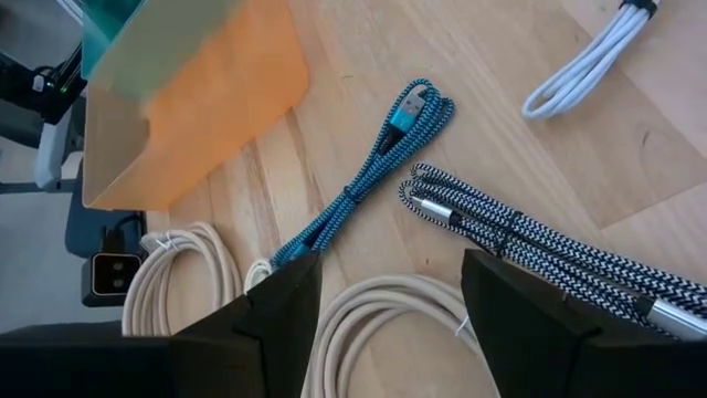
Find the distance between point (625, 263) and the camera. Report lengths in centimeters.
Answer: 15.1 cm
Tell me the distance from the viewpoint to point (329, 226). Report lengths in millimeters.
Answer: 240 mm
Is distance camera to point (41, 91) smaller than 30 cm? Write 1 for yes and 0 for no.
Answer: 0
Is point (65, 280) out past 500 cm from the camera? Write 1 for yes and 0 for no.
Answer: 0
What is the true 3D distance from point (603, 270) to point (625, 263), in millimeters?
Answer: 9 mm
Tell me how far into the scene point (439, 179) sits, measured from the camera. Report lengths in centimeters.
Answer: 20.6 cm
